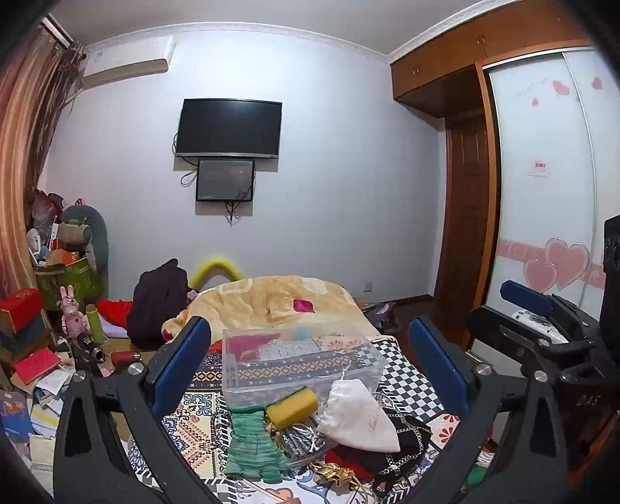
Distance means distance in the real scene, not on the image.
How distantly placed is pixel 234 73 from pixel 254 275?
1583mm

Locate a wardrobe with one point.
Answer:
(542, 194)

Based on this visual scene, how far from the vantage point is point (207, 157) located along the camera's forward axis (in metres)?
1.422

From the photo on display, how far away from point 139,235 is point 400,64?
268.1cm

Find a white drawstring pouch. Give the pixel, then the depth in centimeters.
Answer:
(358, 417), 24.0 centimeters

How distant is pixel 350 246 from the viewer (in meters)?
1.973

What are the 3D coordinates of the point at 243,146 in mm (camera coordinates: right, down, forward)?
(-455, -709, 1477)

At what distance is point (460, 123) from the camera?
1.812 meters

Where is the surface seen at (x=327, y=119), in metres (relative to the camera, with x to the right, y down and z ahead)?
(0.133, -1.037, 1.691)

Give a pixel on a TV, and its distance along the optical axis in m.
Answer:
(228,128), 1.414 m

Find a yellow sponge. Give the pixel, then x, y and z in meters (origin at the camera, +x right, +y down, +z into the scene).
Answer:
(292,407), at (-0.021, 0.189, 0.241)

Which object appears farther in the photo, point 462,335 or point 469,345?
point 462,335

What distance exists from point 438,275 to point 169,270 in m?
2.439

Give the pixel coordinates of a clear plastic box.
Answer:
(302,361)

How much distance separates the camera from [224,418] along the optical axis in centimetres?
28.1

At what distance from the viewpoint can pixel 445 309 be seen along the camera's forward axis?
2.171m

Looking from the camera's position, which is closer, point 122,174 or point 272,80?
point 122,174

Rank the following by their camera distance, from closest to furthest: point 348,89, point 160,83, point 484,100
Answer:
1. point 484,100
2. point 160,83
3. point 348,89

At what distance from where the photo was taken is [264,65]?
1434 millimetres

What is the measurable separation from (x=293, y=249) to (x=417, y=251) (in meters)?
1.287

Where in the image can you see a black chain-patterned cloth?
[402,442]

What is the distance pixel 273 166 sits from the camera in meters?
1.639

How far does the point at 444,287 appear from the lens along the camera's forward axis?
2.198 metres
